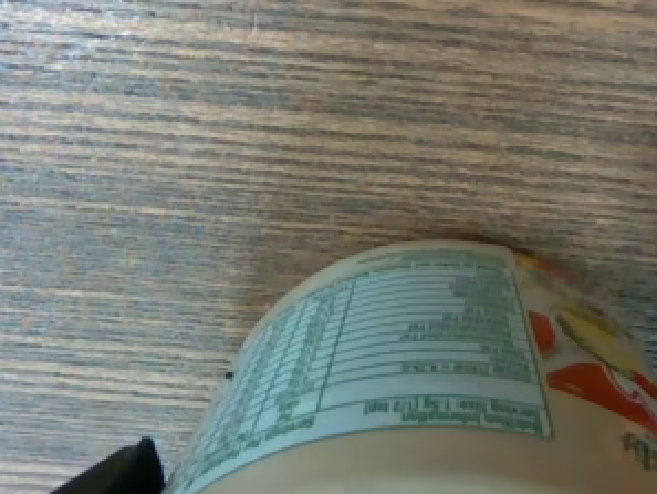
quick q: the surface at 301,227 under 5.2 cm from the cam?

no

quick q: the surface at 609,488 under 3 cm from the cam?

no

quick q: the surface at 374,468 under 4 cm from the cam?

no

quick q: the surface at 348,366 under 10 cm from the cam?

yes

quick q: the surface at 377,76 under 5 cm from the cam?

no

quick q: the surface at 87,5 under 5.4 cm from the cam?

no

